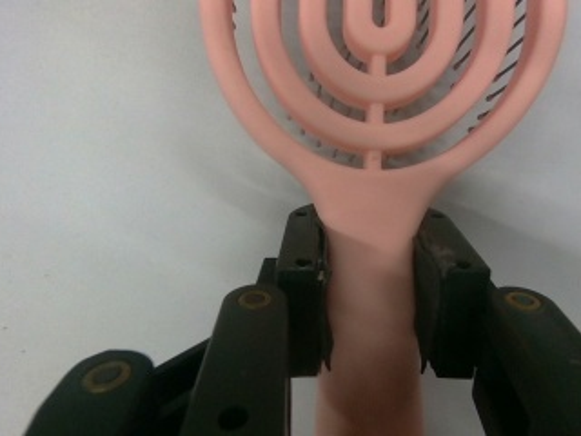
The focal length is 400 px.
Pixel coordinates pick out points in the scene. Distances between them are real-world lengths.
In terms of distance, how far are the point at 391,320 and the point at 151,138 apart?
8.8 centimetres

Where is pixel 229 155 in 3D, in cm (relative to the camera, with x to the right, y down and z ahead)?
(-1.7, -1.8, 11.8)

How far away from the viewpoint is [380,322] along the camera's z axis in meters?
0.072

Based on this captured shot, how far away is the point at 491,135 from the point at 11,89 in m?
0.135

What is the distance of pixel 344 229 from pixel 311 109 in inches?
0.88

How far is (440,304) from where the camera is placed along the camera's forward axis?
62 millimetres

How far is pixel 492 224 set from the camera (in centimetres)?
10.9

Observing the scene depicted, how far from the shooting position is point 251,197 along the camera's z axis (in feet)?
0.381

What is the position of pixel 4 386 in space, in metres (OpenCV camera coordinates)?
(-0.080, 0.047, 0.118)

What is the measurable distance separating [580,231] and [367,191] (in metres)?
0.078

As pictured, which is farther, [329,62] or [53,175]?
[53,175]

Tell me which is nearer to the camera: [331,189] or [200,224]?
[331,189]

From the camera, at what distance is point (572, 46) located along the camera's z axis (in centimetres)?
11.1

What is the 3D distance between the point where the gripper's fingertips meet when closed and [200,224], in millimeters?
45

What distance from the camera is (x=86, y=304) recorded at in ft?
0.387

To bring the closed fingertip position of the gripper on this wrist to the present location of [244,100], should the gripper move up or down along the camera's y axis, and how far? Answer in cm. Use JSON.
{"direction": "up", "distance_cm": 2.7}

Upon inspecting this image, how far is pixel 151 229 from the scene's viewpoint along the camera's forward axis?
0.388ft

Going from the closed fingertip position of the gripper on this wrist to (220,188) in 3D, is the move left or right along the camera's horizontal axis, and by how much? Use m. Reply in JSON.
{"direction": "left", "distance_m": 0.039}

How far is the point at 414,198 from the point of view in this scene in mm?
72

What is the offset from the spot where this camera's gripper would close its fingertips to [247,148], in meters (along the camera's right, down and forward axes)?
(-0.031, -0.027, 0.006)

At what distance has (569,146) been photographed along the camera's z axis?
4.27 inches

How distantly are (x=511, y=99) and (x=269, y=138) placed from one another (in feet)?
0.144

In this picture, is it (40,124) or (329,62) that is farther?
(40,124)

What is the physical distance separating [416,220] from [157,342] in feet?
0.269

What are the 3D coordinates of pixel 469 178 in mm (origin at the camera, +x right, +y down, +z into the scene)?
(52, -11, 111)
